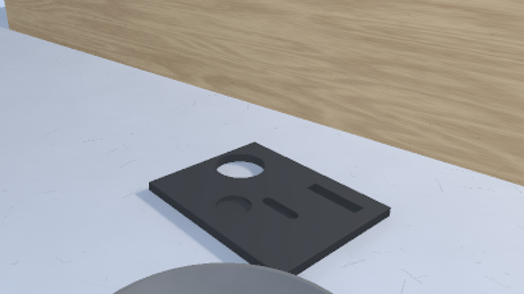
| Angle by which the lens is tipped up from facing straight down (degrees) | 64 degrees |
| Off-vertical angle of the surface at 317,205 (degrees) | 89 degrees |
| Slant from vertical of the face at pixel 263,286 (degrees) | 60 degrees |
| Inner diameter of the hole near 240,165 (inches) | 1.8 in |
